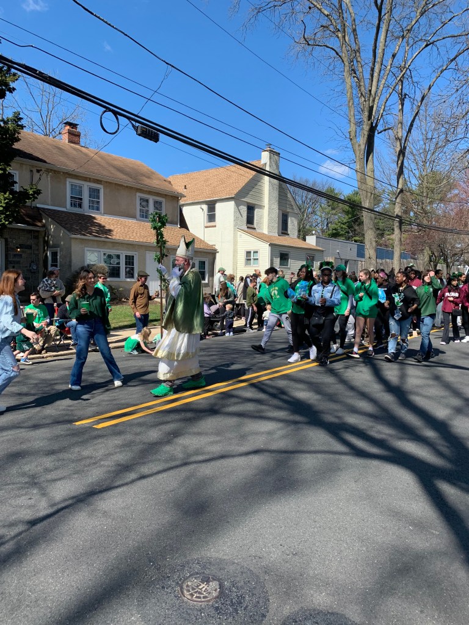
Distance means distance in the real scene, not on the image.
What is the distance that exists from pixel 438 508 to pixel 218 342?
9.60 metres

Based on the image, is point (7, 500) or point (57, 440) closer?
point (7, 500)

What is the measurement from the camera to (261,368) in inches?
352

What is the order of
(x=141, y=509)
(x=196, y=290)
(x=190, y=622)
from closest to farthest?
(x=190, y=622) < (x=141, y=509) < (x=196, y=290)

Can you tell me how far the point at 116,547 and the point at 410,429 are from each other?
12.5 ft

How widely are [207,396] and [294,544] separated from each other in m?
3.83

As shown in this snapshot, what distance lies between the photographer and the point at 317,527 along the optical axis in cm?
342

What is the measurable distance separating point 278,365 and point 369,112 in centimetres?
1817

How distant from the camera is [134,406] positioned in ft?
21.1

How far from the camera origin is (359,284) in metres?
11.1

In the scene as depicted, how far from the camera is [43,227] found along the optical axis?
22.0 metres

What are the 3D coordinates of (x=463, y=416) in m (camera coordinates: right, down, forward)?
(3.02, 1.37, 6.20)

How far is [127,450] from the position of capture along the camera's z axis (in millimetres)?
4824

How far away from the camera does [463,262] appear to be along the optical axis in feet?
146

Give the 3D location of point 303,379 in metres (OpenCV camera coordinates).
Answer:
(1.18, 1.16, 8.07)

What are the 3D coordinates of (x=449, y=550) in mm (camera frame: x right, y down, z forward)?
(1457, 1610, 3189)

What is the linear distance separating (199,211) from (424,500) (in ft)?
99.4

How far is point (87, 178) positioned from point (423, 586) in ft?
81.0

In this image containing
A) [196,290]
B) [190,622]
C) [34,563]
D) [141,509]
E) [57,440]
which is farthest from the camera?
[196,290]

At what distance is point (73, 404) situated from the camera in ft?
21.5

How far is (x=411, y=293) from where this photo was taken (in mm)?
9664

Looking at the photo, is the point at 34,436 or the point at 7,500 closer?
the point at 7,500

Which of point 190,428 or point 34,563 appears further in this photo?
point 190,428
